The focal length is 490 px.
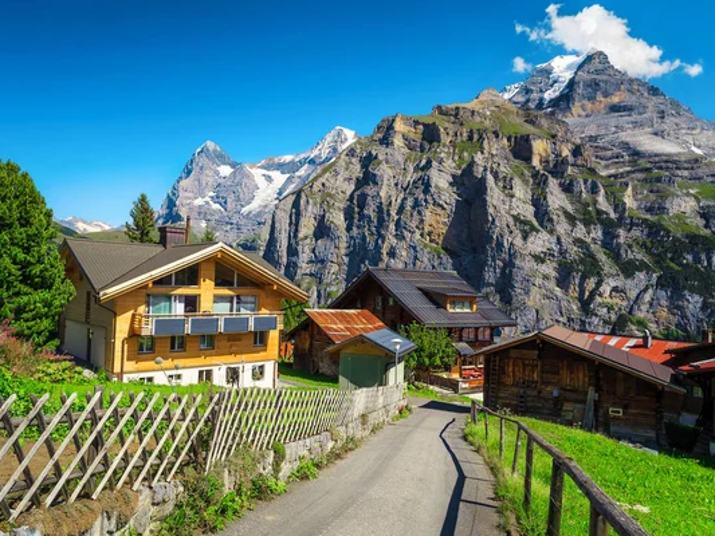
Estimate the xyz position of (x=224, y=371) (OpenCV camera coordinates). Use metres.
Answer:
(-9.05, 7.09, 33.48)

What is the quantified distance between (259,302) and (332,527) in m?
27.8

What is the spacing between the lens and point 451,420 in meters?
26.0

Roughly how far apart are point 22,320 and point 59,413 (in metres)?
25.3

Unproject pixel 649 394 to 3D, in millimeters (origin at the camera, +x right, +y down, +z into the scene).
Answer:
(16415, 7132, 28168)

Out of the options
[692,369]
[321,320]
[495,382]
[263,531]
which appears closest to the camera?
[263,531]

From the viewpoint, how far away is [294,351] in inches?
1915

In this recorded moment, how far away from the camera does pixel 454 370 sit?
162 ft

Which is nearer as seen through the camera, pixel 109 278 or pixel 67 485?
pixel 67 485

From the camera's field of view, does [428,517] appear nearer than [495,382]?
Yes

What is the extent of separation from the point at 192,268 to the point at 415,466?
22726mm

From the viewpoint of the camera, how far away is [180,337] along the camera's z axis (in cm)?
3155

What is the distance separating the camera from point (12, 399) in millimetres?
4804

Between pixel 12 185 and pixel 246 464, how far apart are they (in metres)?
26.7

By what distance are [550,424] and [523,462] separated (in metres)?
14.6

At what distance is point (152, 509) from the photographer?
279 inches

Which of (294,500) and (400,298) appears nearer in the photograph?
(294,500)

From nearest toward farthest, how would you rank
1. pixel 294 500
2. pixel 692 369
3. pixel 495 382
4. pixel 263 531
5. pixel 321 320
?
pixel 263 531
pixel 294 500
pixel 692 369
pixel 495 382
pixel 321 320

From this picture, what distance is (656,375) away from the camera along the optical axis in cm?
2765

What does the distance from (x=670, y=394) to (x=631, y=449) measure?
75.1ft

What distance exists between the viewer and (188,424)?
7903 mm

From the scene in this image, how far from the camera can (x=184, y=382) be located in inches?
1232

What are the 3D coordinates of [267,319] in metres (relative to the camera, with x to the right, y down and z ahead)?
(-6.30, 3.63, 34.52)
